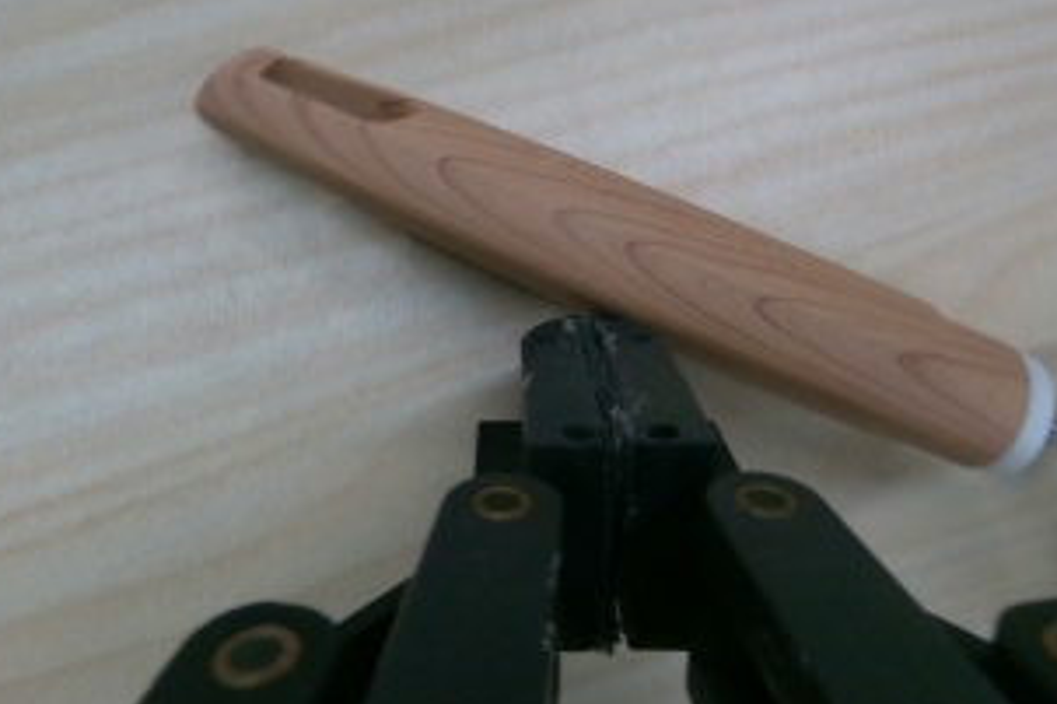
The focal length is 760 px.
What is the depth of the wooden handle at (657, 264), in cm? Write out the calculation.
Real size ≈ 13.4 cm
Opposite edges: (211, 77), (1040, 426)
Apparent size = √((1040 - 211)² + (426 - 77)²) = 899 px
Depth = focal length · real size / apparent size = 760 · 13.4 / 899 = 11.3 cm
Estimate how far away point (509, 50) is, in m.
0.126
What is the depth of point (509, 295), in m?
0.122
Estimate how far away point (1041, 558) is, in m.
0.129
